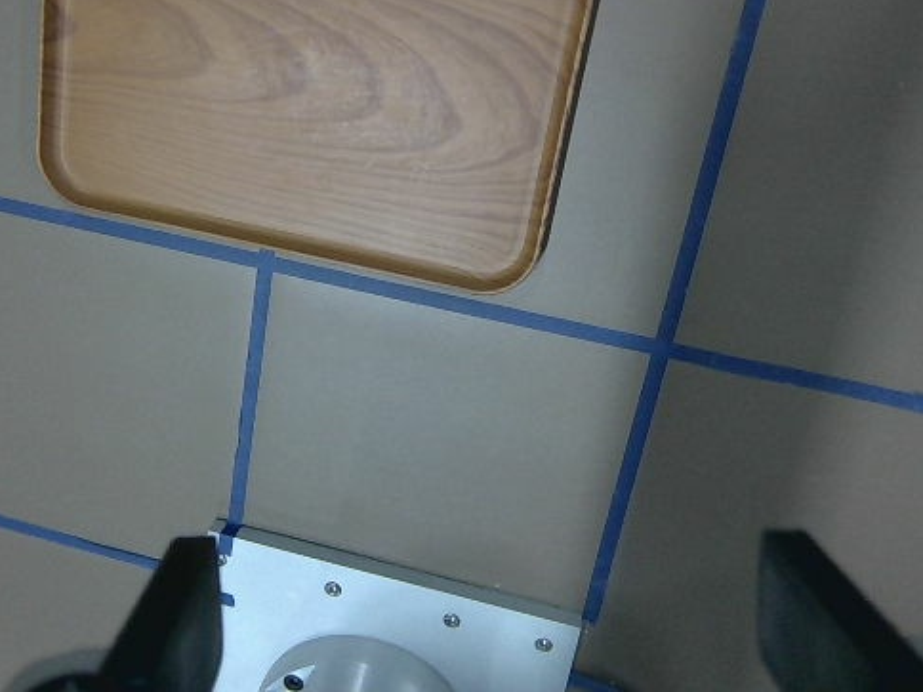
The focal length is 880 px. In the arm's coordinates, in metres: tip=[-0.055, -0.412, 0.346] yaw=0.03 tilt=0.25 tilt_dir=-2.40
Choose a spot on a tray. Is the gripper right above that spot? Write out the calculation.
Tray: pixel (309, 54)
Where the gripper would land: (557, 178)
Gap right in the picture ≈ -0.139 m
Gap up in the picture ≈ 0.066 m
Picture right, in the arm's axes = (cos(yaw), sin(yaw)) = (cos(0.03), sin(0.03)) = (1.000, 0.030)
Picture up, in the arm's axes = (-sin(yaw), cos(yaw)) = (-0.030, 1.000)
Move = gap right · picture right + gap up · picture up = -0.139 · (1.000, 0.030) + 0.066 · (-0.030, 1.000) = (-0.141, 0.062) m
Goal = tip + move = (-0.055, -0.412) + (-0.141, 0.062) = (-0.196, -0.350) m
Distance to move = √((-0.141)² + 0.062²) = 0.154 m
Lined up (within 0.02 m)? 0.154 ≥ 0.02, so no
